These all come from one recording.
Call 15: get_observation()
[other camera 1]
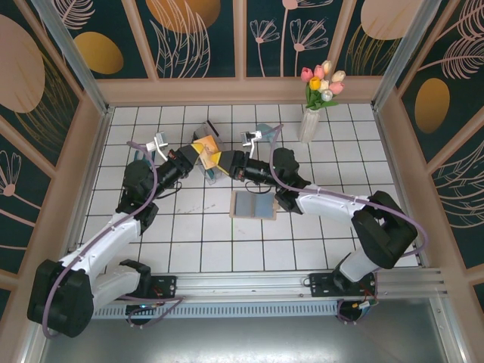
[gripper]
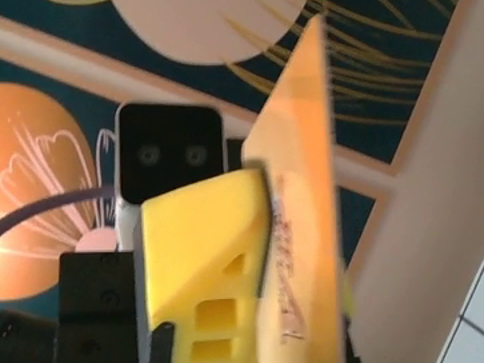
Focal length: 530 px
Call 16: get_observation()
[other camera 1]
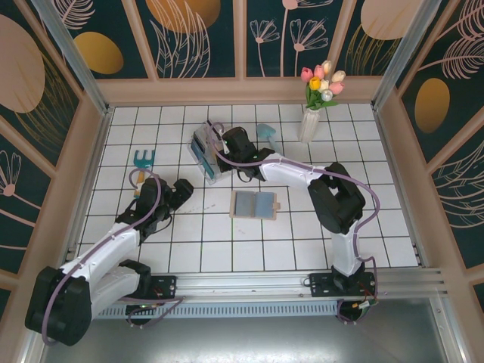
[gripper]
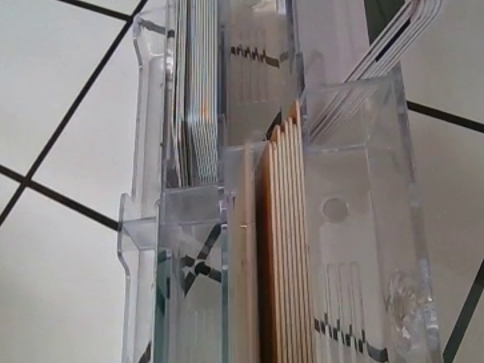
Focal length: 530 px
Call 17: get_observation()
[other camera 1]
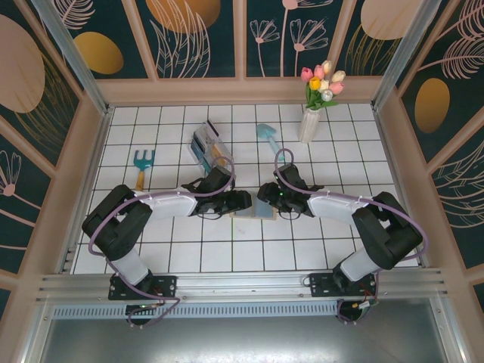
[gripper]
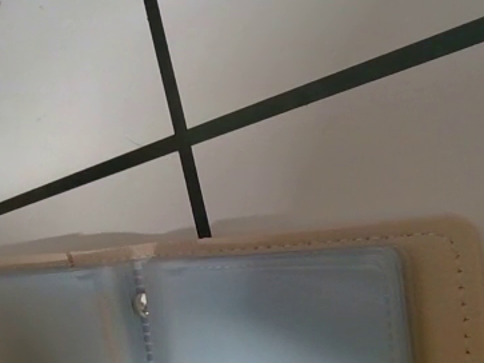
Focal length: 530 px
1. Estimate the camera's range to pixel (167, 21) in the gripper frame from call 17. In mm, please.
Looks like 126 mm.
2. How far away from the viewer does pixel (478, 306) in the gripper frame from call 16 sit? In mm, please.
The depth is 186 mm.
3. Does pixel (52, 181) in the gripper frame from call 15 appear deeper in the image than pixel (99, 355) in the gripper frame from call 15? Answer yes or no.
Yes
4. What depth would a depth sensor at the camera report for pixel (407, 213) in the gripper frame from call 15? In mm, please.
Maybe 629 mm.
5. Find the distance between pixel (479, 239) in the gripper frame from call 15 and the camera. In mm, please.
Roughly 592 mm.
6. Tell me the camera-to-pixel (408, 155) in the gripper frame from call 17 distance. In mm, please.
I'd estimate 98 mm.
